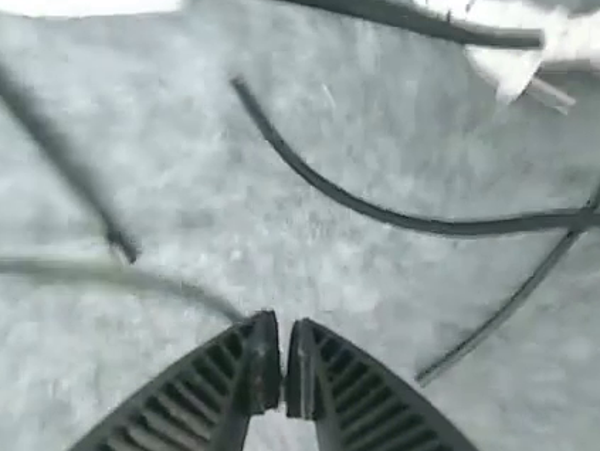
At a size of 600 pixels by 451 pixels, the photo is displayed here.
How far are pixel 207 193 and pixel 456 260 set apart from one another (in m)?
0.078

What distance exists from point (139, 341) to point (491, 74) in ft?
0.439

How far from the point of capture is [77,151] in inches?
7.64

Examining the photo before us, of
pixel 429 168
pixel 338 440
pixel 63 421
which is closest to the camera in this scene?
pixel 338 440

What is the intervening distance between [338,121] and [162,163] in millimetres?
54

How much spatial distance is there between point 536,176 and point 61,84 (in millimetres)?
142

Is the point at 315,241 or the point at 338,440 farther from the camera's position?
the point at 315,241

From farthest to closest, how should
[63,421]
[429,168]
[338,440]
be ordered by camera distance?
[63,421], [429,168], [338,440]

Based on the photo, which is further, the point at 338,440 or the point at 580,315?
the point at 580,315

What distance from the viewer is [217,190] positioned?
0.194 metres

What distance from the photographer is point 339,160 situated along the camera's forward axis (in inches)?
7.48

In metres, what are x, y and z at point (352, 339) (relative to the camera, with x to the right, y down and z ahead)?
(0.017, 0.036, 0.202)

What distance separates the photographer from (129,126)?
0.628 feet

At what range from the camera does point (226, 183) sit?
194mm

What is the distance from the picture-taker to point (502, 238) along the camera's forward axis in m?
0.192

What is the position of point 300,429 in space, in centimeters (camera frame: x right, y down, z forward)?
(0.0, 6.7, 20.9)

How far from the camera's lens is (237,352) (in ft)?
0.389

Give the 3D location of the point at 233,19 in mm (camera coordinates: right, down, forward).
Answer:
(-19, -58, 183)

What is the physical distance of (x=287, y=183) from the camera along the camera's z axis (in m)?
0.193

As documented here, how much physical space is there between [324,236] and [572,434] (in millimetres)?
104

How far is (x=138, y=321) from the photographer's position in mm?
205

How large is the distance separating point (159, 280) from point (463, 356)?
0.099 meters
